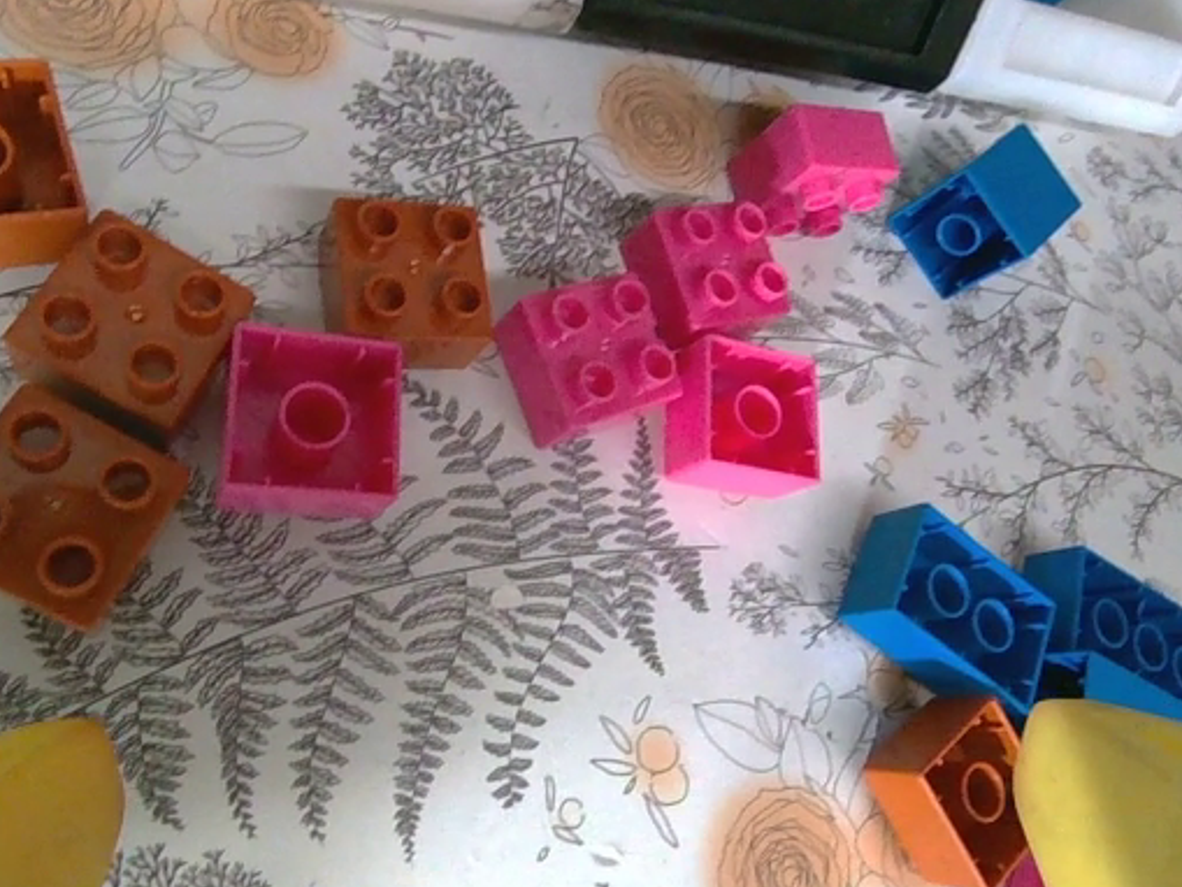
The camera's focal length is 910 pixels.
Q1. With respect to the picture, does the pink brick at (x=312, y=446) head down or up to reach the brown lego at (x=405, y=279)?
A1. Up.

Q2. In the picture, is the pink brick at (x=312, y=446) further left or further right than the blue brick at (x=983, y=221)?
A2. Left.

Q3. How far should the blue brick at (x=983, y=221) move left/right, up/down and forward/back, in the camera's frame, to reach where the brown lego at (x=405, y=279) is?
A3. Left 155 mm / down 29 mm / back 75 mm.

Q4. Does the pink brick at (x=312, y=446) have a width smaller than 10 mm? True or false?
A4. False.

